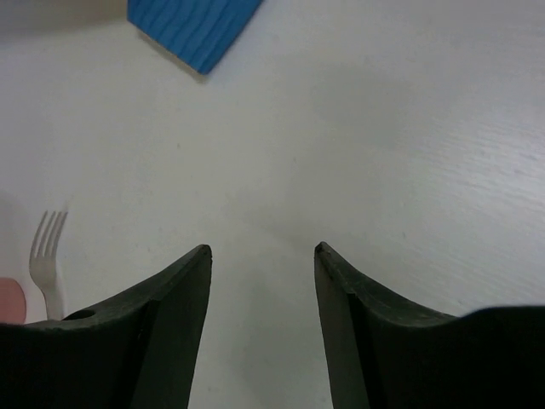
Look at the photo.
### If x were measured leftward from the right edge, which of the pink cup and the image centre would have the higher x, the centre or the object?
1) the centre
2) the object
2)

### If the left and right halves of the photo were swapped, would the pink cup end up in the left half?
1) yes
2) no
2)

